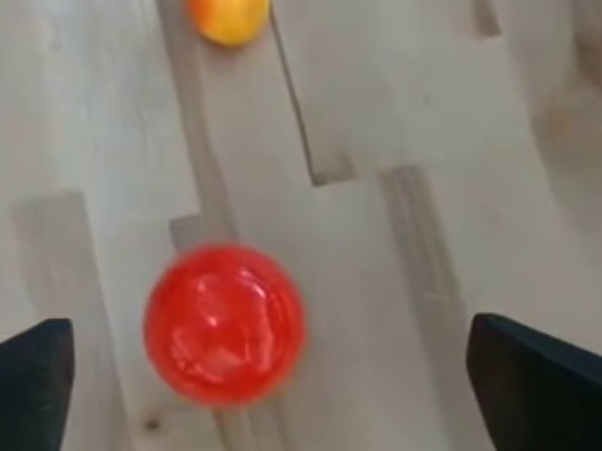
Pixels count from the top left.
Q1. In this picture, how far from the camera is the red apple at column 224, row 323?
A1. 0.20 m

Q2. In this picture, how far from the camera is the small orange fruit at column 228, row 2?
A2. 0.24 m

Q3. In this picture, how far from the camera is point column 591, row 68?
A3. 0.27 m

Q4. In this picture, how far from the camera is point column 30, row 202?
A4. 0.24 m

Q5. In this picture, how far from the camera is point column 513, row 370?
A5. 0.10 m

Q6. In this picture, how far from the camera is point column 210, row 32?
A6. 0.24 m

